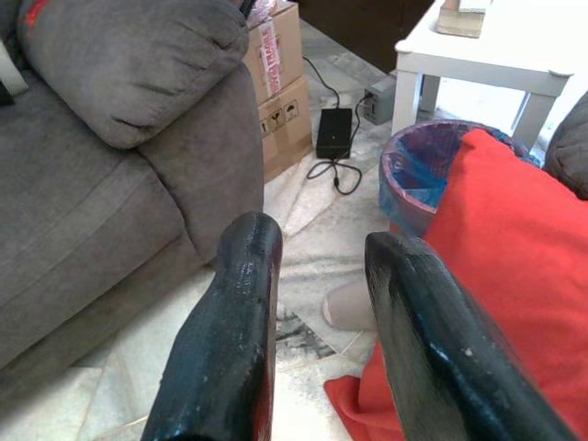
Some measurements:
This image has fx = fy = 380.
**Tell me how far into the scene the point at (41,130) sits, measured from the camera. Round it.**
0.59 m.

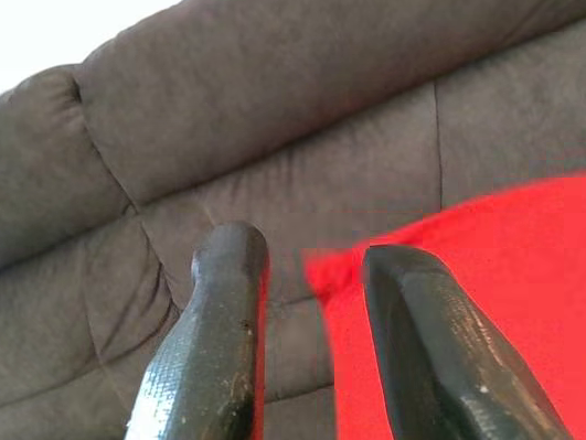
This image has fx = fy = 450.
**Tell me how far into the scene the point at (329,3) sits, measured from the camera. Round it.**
0.46 m.

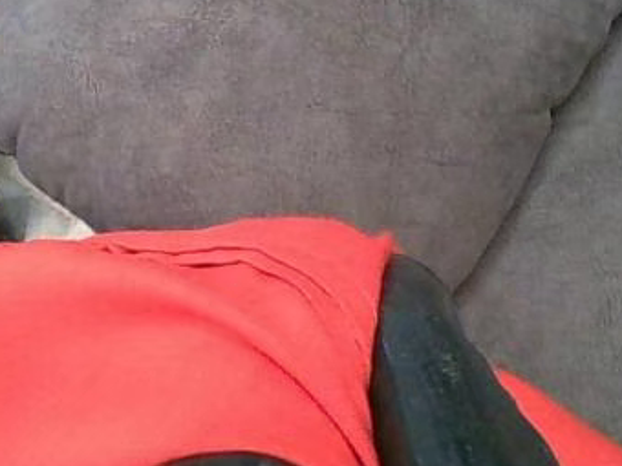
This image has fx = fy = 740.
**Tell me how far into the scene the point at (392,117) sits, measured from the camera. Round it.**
0.30 m.

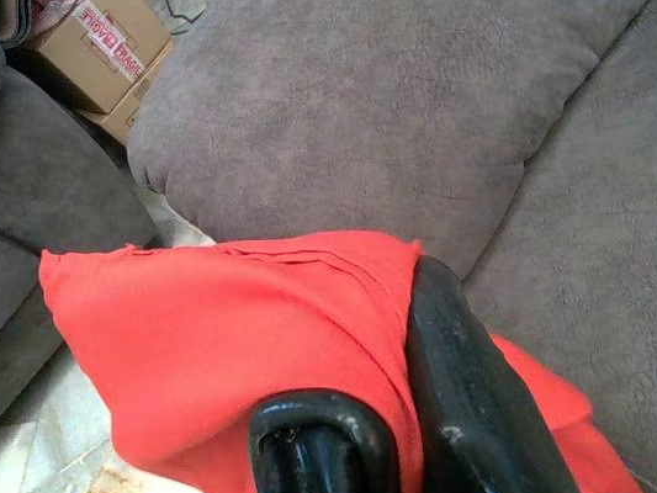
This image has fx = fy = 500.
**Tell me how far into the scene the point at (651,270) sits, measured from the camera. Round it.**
0.30 m.

